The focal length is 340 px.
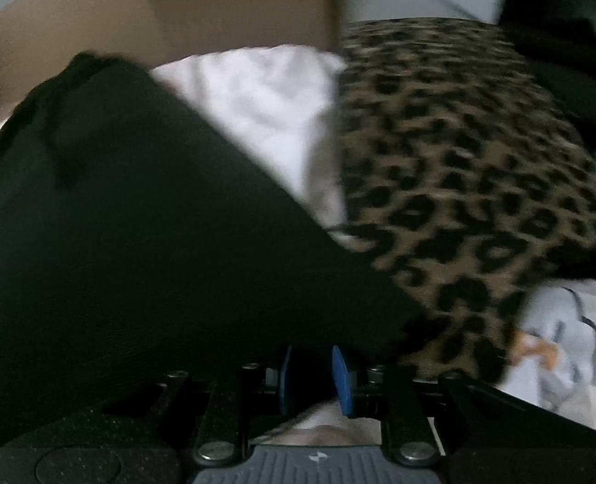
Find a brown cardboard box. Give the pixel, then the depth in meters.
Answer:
(163, 10), 0.352 meters

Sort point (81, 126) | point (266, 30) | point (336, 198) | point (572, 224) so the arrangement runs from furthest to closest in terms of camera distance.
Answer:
point (266, 30), point (81, 126), point (336, 198), point (572, 224)

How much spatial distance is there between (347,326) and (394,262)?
0.049 meters

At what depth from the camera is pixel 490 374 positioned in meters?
0.150

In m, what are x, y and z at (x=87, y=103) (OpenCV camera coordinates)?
(-0.247, -0.166, 0.319)

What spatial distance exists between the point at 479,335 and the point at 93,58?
528 mm

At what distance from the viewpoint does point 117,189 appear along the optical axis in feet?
0.798

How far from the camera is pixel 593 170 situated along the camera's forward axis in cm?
18.3

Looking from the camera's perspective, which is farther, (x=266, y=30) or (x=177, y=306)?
(x=266, y=30)

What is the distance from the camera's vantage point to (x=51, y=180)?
26.5cm

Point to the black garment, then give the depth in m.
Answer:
[140,258], 0.203 m

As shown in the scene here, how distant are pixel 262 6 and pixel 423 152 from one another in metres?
0.302

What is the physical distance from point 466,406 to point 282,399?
1.92 inches

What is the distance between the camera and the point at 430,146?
0.190 meters

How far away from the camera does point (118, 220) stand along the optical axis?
224 millimetres

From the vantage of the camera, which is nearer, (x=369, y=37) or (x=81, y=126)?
(x=369, y=37)

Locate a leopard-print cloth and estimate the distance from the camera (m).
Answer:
(452, 180), 0.184 m

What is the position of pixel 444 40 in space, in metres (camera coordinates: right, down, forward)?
(0.131, -0.191, 0.254)

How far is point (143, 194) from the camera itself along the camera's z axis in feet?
0.777

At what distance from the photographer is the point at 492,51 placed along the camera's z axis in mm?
268
